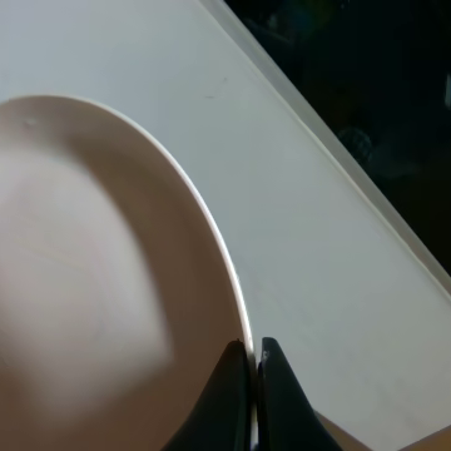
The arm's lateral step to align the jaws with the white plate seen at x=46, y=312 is 6.7 cm left.
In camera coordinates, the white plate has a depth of 13.6 cm.
